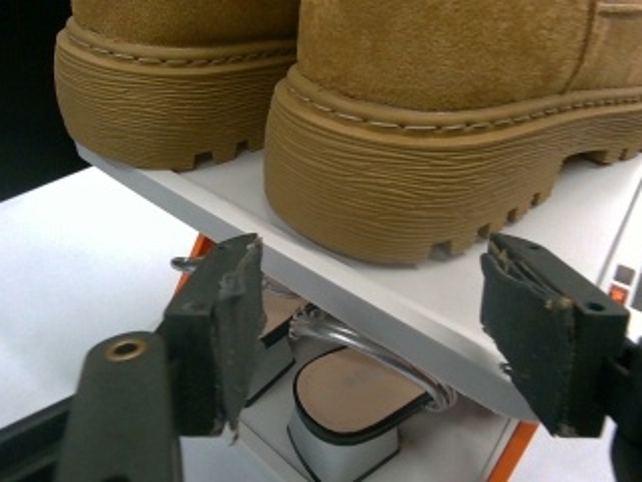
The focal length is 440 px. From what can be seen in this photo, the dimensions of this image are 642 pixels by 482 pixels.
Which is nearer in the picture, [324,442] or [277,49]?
[277,49]

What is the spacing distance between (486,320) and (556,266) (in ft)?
0.09

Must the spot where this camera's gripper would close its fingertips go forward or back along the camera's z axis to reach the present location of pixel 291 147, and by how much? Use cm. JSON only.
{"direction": "forward", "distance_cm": 2.2}

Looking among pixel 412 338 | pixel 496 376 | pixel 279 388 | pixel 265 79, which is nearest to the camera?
pixel 496 376

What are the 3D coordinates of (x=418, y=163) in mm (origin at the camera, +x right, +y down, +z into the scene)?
(27, -22, 120)

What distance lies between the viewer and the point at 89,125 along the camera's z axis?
17.1cm

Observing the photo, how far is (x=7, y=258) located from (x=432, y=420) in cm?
37.8

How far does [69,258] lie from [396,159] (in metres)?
0.37

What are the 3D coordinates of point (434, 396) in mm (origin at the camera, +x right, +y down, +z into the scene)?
(55, 75, 210)

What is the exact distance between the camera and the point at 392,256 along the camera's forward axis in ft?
0.43

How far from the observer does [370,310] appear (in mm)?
120

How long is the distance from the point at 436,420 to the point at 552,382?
0.22 meters

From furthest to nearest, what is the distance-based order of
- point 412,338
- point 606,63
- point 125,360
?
point 606,63, point 412,338, point 125,360

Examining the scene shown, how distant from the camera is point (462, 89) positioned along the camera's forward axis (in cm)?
12.0

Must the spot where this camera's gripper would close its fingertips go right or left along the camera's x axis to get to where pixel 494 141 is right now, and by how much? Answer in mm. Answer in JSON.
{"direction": "right", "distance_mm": 38}

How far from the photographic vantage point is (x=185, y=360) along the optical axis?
0.07 metres

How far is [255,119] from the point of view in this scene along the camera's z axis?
189 millimetres

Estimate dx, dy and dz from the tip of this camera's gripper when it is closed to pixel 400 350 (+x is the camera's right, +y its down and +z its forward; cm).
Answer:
(0.9, 2.4, 0.7)

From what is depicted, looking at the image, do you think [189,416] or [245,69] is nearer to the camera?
[189,416]

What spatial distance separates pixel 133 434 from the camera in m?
0.05

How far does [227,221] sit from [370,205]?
2.04 inches

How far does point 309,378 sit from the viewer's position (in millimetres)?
229

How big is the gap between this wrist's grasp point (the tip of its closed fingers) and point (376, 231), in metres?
0.02

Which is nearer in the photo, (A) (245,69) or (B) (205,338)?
(B) (205,338)

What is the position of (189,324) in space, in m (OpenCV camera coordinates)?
(-0.020, 0.013, 0.067)

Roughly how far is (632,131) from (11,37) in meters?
0.60

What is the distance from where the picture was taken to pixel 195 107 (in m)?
0.17
